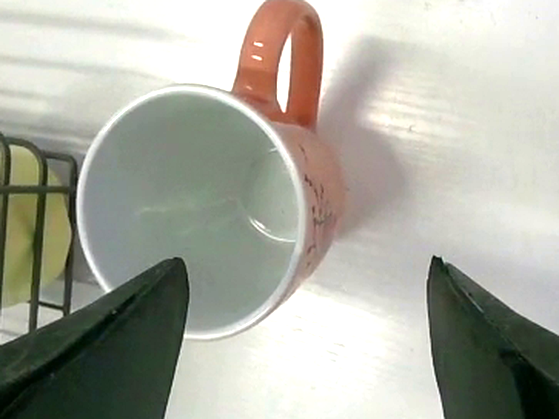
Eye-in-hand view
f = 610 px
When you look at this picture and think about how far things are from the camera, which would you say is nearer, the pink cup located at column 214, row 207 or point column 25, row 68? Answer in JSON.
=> {"value": "pink cup located at column 214, row 207"}
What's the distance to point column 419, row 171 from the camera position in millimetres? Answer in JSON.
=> {"value_mm": 267}
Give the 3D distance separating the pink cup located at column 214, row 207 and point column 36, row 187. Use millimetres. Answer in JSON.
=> {"value_mm": 81}
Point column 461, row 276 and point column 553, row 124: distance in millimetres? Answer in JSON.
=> {"value_mm": 146}
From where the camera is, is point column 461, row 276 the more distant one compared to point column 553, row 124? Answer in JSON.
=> {"value": false}
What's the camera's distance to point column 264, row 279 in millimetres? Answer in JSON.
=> {"value_mm": 232}
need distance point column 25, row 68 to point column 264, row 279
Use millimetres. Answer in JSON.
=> {"value_mm": 197}
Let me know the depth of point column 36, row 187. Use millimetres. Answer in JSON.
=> {"value_mm": 271}
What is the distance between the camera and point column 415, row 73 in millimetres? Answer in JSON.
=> {"value_mm": 264}
